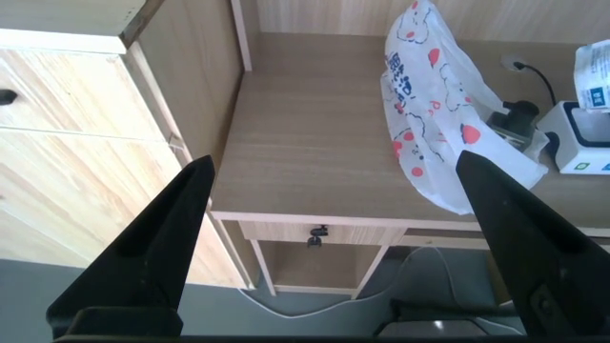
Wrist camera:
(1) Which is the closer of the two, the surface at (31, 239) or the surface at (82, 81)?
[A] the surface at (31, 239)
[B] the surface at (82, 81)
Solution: B
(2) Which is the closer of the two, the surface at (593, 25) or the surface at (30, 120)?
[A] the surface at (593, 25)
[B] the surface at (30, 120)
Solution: B
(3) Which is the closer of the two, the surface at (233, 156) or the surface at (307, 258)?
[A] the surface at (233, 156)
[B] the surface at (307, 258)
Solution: A
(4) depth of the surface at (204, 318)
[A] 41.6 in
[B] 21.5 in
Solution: A
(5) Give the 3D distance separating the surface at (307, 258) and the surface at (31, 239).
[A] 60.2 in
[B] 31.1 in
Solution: B
